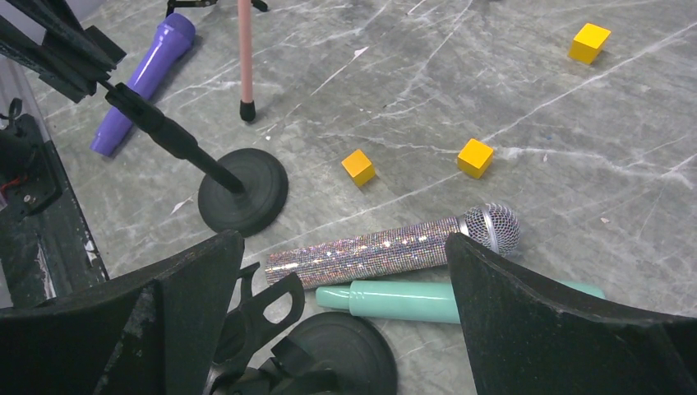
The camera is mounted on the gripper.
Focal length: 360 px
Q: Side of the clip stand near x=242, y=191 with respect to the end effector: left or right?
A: left
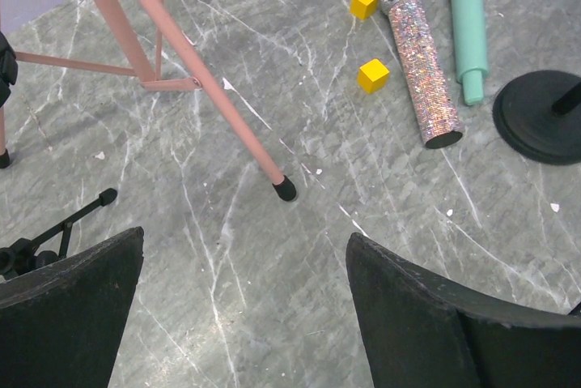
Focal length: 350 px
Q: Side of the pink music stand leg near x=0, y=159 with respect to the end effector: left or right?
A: left
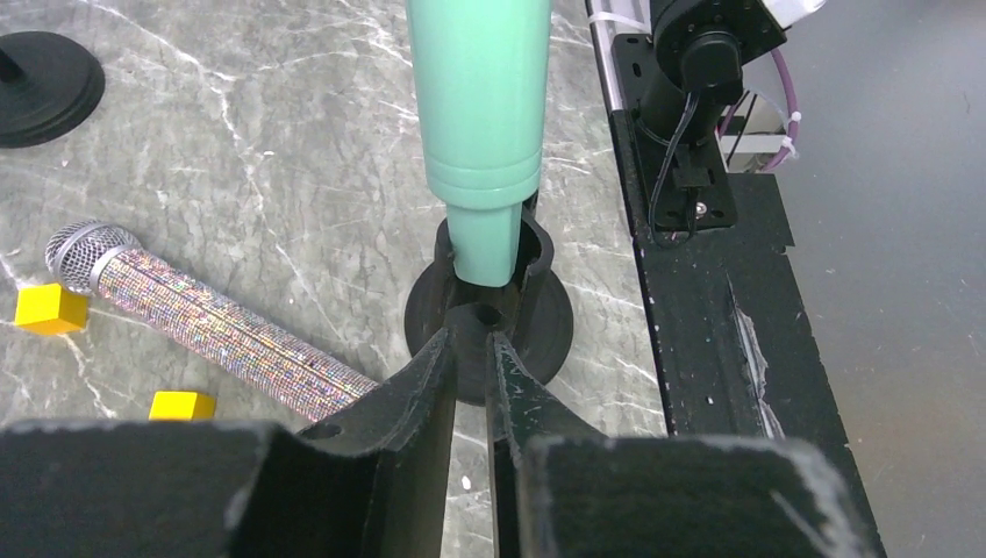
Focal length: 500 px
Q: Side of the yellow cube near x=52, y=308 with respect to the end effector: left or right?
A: left
